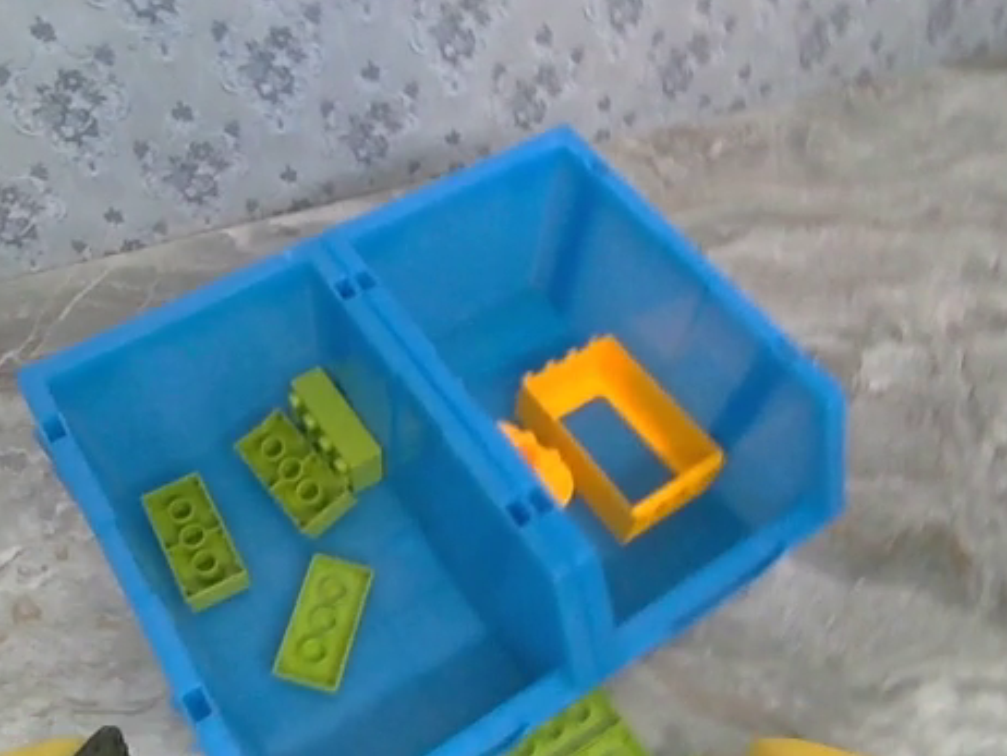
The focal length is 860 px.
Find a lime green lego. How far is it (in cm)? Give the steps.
Location: (203, 561)
Opposite edges: (165, 556), (224, 527)
Apparent span = √((224 - 165)² + (556 - 527)²) = 66 px
Physical span ≈ 3.3 cm
Depth = focal length · physical span / apparent span = 860 · 3.3 / 66 = 43.0 cm
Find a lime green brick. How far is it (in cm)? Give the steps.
Location: (321, 408)
Opposite edges: (298, 377), (375, 483)
Apparent span = √((375 - 298)² + (483 - 377)²) = 131 px
Physical span ≈ 7.0 cm
Depth = focal length · physical span / apparent span = 860 · 7.0 / 131 = 46.0 cm
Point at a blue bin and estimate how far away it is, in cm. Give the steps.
Location: (508, 604)
Opposite edges: (320, 239), (589, 687)
Apparent span = √((589 - 320)² + (687 - 239)²) = 523 px
Physical span ≈ 23.9 cm
Depth = focal length · physical span / apparent span = 860 · 23.9 / 523 = 39.3 cm
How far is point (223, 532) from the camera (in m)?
0.435
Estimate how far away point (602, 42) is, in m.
0.560
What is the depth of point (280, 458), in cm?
44.9
